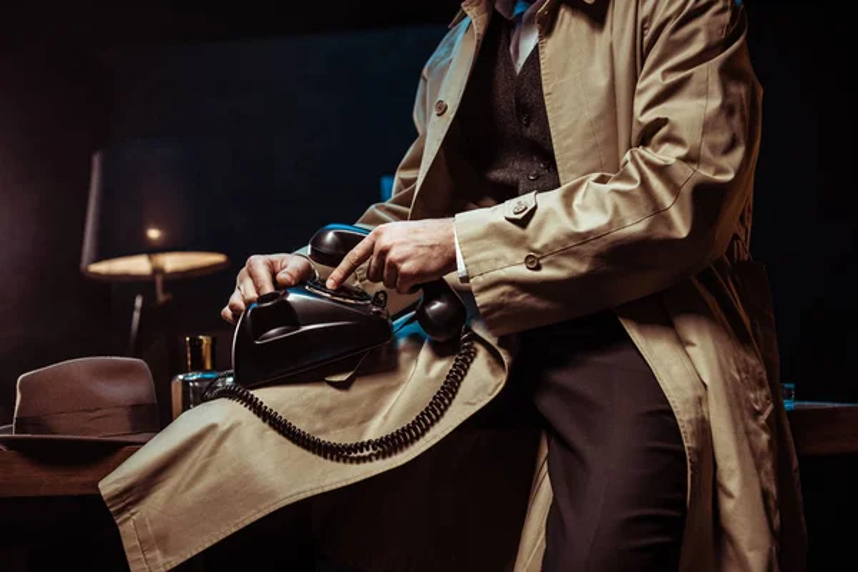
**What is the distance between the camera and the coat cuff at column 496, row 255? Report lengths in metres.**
1.4

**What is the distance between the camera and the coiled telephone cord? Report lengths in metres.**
1.4

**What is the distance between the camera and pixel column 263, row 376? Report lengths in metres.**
1.4

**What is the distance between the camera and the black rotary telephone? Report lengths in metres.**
1.4

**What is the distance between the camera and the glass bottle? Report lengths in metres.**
1.8

